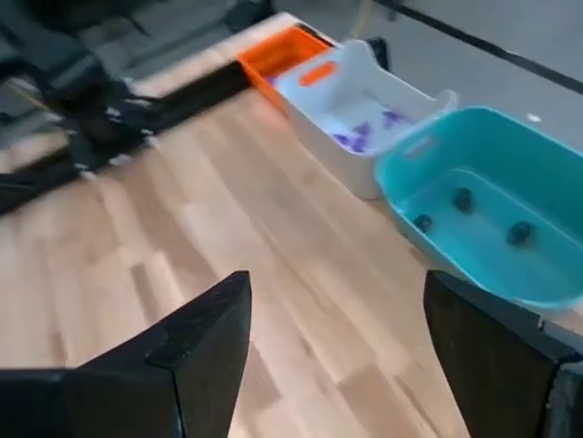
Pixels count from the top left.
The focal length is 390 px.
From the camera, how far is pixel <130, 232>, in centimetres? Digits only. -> 50.6
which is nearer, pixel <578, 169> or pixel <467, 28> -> pixel <578, 169>
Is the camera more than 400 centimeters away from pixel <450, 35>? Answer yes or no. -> no
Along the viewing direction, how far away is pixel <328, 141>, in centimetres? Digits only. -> 42.7
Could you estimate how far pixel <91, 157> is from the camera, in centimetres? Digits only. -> 59.4
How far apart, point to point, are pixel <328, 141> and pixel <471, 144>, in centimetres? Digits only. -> 15.5
